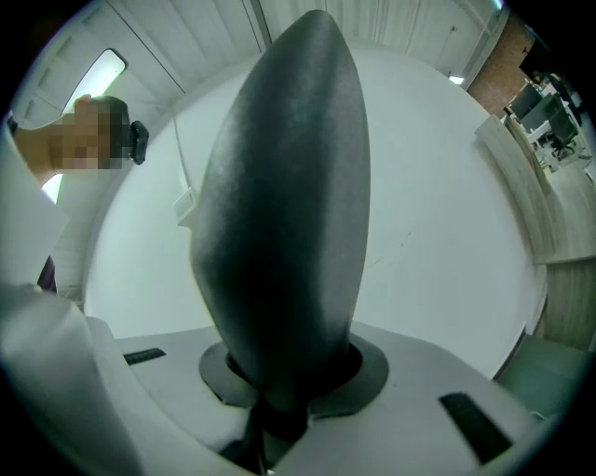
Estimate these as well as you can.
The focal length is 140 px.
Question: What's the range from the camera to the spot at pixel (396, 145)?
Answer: Approx. 0.315 m.

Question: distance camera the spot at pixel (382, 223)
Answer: Approx. 0.293 m.

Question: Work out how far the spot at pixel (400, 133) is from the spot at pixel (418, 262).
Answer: Approx. 0.392 m.

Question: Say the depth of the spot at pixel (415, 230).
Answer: Approx. 0.279 m.

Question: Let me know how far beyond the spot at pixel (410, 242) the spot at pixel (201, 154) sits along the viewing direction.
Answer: Approx. 0.122 m.

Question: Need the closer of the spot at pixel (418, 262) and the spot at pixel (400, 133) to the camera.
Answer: The spot at pixel (418, 262).

